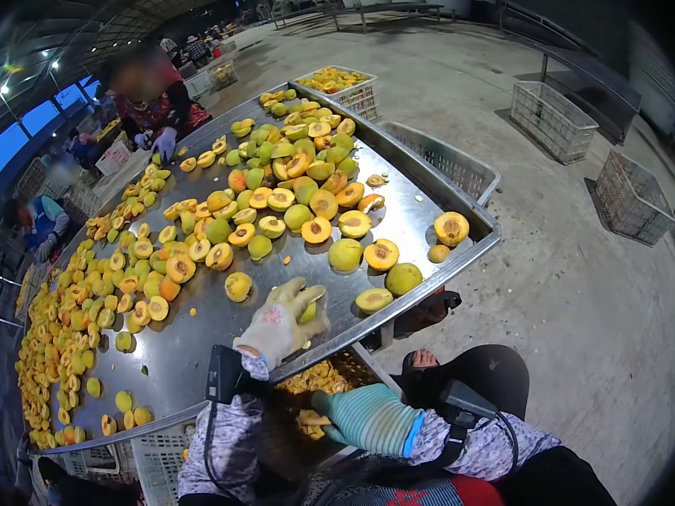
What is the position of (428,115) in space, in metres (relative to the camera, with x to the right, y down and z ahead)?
(0.567, -0.840, 1.363)

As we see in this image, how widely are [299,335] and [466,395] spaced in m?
0.25

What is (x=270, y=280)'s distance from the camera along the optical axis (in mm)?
506

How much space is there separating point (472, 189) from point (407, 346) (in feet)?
1.96

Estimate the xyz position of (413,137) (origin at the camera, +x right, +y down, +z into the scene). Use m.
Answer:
(0.305, -0.456, 0.926)

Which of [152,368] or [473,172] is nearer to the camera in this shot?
[152,368]

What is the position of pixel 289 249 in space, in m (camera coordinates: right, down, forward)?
(-0.099, -0.008, 0.533)

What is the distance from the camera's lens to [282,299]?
40.4 centimetres

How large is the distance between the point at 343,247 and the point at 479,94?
1.97m

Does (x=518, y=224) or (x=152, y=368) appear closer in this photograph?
(x=152, y=368)

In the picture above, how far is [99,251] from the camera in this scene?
754mm

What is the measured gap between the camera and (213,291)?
514 millimetres

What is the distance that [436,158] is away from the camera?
894mm

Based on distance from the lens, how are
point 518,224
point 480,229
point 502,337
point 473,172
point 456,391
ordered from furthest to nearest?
point 518,224 → point 473,172 → point 502,337 → point 480,229 → point 456,391

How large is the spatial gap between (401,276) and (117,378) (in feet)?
2.41

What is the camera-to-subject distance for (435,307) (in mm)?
596

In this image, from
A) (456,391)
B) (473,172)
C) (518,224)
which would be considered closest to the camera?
(456,391)

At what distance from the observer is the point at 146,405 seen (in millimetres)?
392

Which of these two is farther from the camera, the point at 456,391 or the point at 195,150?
the point at 195,150

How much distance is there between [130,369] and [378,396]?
598 mm

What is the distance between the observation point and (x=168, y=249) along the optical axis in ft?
1.80

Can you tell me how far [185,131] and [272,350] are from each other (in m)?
1.24

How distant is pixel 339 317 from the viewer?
1.443 feet
